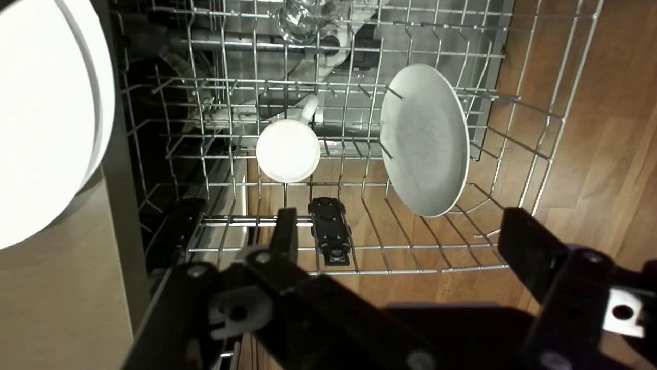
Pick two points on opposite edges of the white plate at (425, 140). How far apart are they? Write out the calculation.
Real span: about 19.6 cm
Edges: (413, 65), (436, 215)
Span in the image = sqrt((436 - 413)^2 + (215 - 65)^2) = 152 px
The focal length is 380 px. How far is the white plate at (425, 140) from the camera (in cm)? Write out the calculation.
Depth = focal length * real span / span in the image = 380 * 19.6 / 152 = 49.0 cm
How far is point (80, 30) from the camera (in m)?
0.188
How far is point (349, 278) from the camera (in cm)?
147.5
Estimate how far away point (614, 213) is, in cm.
141.7
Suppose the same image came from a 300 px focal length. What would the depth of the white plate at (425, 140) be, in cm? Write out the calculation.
Depth = focal length * real span / span in the image = 300 * 19.6 / 152 = 38.7 cm
